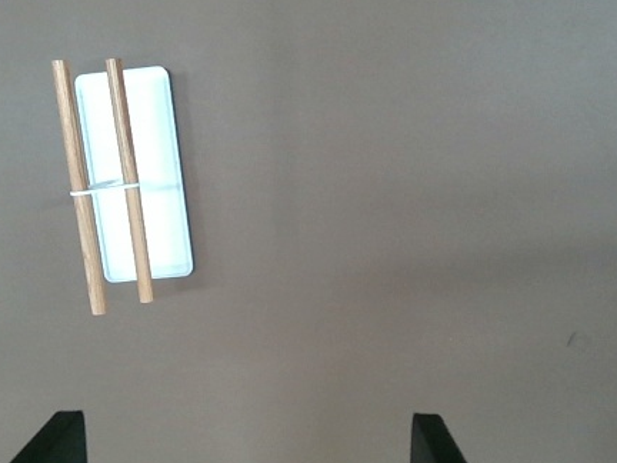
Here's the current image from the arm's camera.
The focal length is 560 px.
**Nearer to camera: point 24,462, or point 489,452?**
Point 24,462

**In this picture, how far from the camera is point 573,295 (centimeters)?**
67.3 centimeters

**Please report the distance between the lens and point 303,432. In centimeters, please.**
69.2 centimeters

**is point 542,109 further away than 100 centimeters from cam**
Nope

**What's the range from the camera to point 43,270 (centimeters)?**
65.3 centimeters

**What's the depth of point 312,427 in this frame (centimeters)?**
69.1 centimeters

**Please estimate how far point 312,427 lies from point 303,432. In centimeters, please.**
1.2 centimeters

